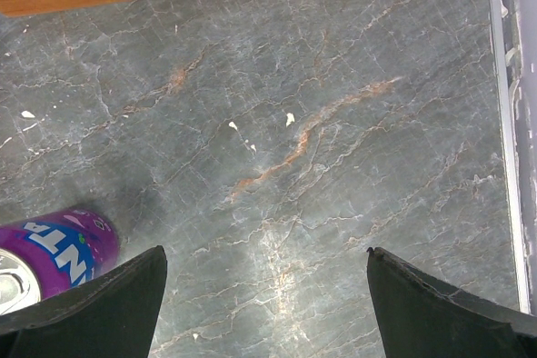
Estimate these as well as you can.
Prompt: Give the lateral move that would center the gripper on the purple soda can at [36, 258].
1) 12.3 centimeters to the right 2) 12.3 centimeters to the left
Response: 2

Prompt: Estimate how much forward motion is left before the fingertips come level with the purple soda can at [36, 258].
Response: 2.1 centimeters.

